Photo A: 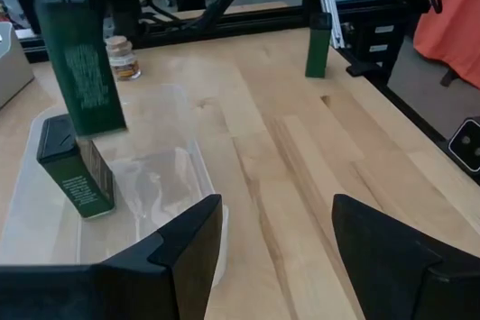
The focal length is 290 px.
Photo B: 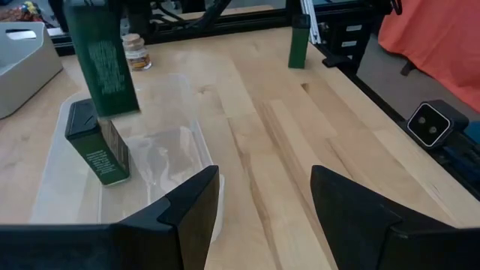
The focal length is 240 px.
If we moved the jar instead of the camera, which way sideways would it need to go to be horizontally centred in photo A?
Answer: Right.
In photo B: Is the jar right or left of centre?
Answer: Left.
